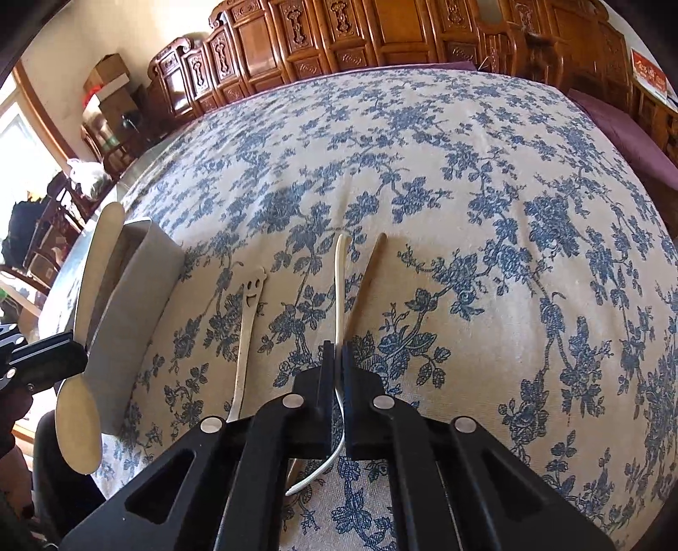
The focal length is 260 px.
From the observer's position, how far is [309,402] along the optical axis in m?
0.081

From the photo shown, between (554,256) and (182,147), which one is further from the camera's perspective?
(182,147)

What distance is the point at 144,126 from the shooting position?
120.4 cm

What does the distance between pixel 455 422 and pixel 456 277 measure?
0.314 feet

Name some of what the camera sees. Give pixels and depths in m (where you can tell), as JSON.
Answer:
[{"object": "white plastic fork", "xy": [339, 287]}, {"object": "floral tablecloth", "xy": [465, 190], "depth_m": 0.176}]

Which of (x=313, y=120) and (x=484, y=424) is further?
(x=313, y=120)

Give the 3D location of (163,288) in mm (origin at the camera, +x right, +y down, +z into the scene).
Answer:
(-157, 3, 198)

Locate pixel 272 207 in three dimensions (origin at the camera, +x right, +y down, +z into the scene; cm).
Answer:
(-5.8, -7.1, 22.2)

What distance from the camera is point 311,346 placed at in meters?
0.147

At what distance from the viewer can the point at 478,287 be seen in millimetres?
136

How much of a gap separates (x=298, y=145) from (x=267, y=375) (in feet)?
0.844

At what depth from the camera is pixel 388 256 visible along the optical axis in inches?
6.45

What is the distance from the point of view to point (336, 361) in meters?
0.113

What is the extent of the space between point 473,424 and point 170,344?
211mm

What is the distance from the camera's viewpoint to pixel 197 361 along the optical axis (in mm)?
162

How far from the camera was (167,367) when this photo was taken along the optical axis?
0.545 ft

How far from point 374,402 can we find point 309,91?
22.05 inches

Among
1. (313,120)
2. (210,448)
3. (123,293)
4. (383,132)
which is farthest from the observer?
(313,120)
